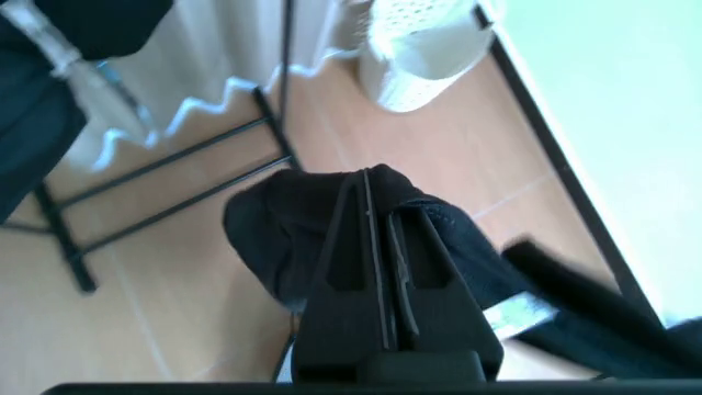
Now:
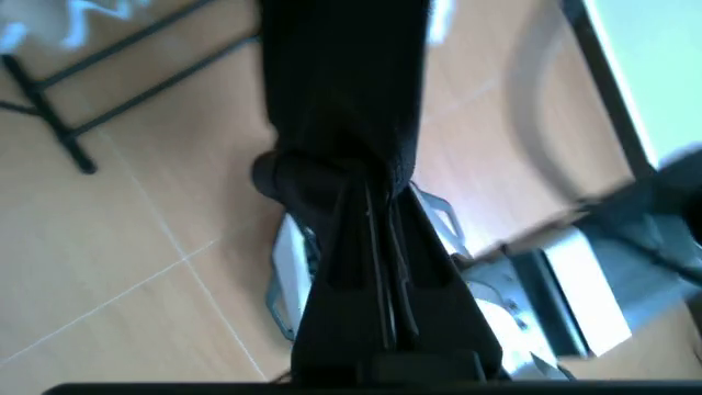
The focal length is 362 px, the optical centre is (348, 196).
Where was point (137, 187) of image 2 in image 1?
[135, 307]
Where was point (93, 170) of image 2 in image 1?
[94, 289]
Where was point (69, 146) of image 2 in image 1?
[74, 264]
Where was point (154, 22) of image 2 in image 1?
[178, 151]
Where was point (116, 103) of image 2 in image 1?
[130, 223]
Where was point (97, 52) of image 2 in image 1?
[120, 175]
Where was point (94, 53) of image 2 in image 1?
[118, 176]
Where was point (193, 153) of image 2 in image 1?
[198, 273]
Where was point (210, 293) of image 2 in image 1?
out of view
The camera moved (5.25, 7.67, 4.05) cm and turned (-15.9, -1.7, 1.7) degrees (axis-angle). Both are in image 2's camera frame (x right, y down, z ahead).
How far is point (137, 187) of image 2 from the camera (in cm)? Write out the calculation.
Match in image 1: (135, 307)
Lens distortion: small
Corrected for the turn = (135, 307) rotated by (15.9, 1.7, -1.7) degrees = (160, 208)
Shift in x = 160 - 137 = 23 px
Pixels from centre = 160 - 348 = -188 px
Depth = (focal length * move right - pixels from centre * move ahead) / shift = (362 * 5.25 - (-188) * 4.05) / 23 = (1900.5 - (-761.4)) / 23 = 2661.9 / 23 = 115.7 cm
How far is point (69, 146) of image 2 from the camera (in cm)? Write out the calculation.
Match in image 1: (74, 264)
Lens distortion: small
Corrected for the turn = (74, 264) rotated by (15.9, 1.7, -1.7) degrees = (95, 170)
Shift in x = 95 - 69 = 26 px
Pixels from centre = 95 - 348 = -253 px
Depth = (focal length * move right - pixels from centre * move ahead) / shift = (362 * 5.25 - (-253) * 4.05) / 26 = (1900.5 - (-1024.65)) / 26 = 2925.15 / 26 = 112.5 cm
